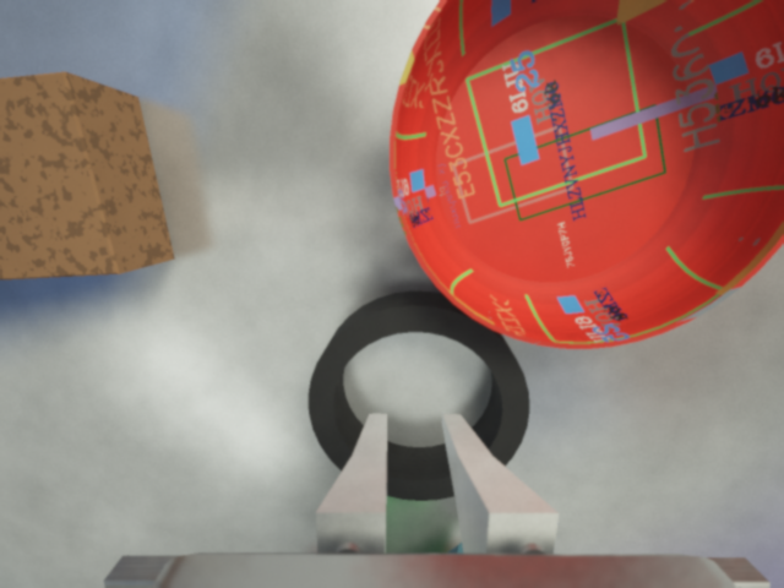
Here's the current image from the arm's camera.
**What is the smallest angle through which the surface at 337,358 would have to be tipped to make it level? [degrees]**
0

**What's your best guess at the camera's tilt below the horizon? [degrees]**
74

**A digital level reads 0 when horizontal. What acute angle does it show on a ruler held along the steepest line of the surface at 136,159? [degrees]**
90

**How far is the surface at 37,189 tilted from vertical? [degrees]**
90

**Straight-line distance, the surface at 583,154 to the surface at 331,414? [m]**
0.15

